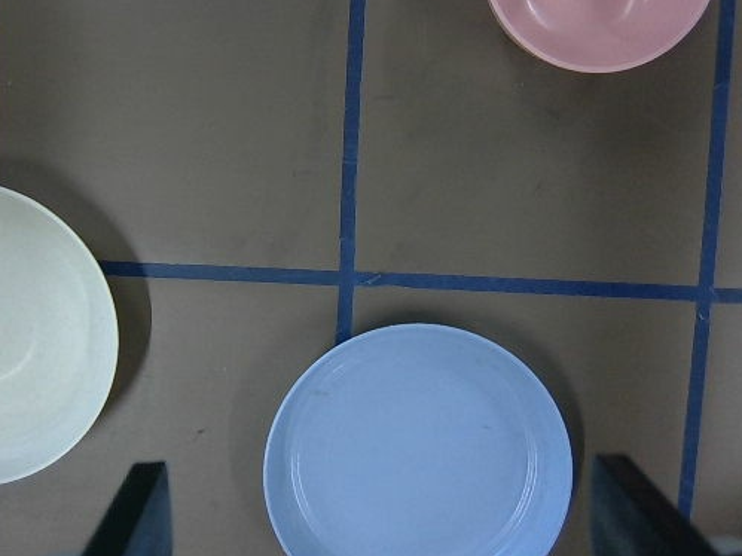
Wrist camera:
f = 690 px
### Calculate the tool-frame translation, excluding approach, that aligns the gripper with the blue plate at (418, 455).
Move the gripper 5.1 cm right and 12.7 cm down.

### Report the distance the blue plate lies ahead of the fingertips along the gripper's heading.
About 29.8 cm, forward only.

